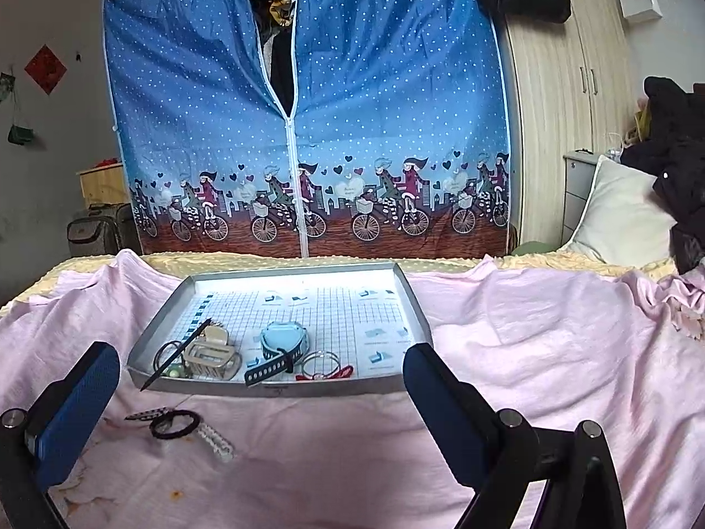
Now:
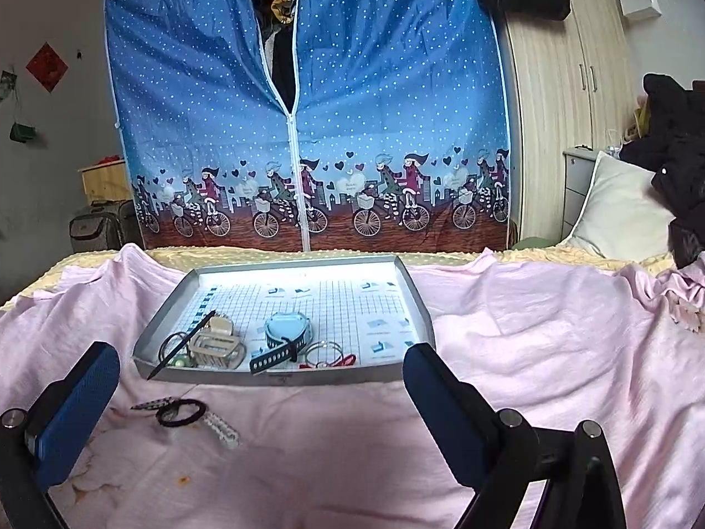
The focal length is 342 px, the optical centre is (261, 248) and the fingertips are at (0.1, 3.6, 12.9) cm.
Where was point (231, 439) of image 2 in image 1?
[225, 452]
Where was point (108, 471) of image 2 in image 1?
[100, 484]
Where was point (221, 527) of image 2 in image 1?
out of view
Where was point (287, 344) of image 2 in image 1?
[283, 355]
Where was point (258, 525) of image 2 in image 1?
out of view
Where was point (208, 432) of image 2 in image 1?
[202, 444]
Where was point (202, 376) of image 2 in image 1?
[197, 387]
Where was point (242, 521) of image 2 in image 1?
out of view
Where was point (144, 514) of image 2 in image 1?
[137, 528]
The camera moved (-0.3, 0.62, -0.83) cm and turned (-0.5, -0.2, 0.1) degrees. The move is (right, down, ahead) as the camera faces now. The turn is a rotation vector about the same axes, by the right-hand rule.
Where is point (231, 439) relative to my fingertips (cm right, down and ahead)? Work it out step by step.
Match in image 1: (225, 452)
Lens distortion: too large to triangulate
Estimated depth ≈ 26.9 cm
Right of the camera ≈ -2.7 cm
Down from the camera ≈ 17.0 cm
Offset = (right, down, depth) - fingertips = (-2.7, 17.0, 26.9) - (0.1, 3.6, 12.9) = (-2.8, 13.4, 14.0) cm
Between the fingers? no
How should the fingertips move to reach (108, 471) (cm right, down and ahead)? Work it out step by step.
Match in image 1: (100, 484)
Lens distortion: too large to triangulate
Estimated depth ≈ 20.6 cm
Right of the camera ≈ -12.0 cm
Down from the camera ≈ 17.5 cm
Offset = (right, down, depth) - fingertips = (-12.0, 17.5, 20.6) - (0.1, 3.6, 12.9) = (-12.1, 13.9, 7.7) cm
Between the fingers? no
